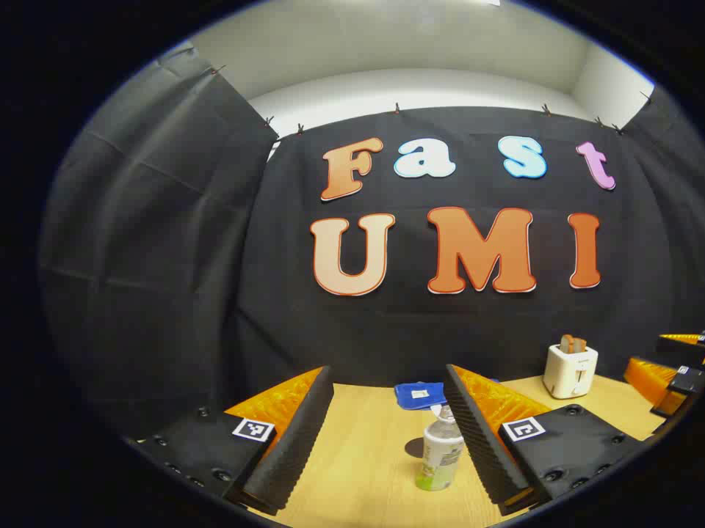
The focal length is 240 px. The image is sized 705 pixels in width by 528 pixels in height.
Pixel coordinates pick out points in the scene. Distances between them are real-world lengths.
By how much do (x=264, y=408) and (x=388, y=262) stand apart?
679mm

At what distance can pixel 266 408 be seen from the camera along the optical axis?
8.9 centimetres

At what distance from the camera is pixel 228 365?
723 mm

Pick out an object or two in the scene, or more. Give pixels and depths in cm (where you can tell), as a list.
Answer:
- water bottle (440, 455)
- white toaster (570, 370): 34.6 cm
- wooden table (372, 469)

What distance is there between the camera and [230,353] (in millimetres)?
753

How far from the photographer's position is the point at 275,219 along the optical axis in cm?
95.0

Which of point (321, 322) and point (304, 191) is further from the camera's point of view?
point (304, 191)

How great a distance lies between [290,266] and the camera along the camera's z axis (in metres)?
0.86

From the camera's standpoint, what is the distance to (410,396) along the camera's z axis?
1.899ft

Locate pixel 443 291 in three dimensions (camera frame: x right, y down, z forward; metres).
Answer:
(0.270, 0.094, 0.661)

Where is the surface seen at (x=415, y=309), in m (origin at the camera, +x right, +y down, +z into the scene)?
(0.189, 0.160, 0.684)

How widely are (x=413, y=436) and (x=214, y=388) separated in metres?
0.68

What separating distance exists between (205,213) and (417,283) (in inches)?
32.34

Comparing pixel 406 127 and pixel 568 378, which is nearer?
pixel 568 378

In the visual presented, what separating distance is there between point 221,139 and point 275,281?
2.604ft

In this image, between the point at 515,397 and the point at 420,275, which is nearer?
the point at 515,397

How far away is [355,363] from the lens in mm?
721

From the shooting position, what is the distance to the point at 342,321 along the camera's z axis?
0.75 m
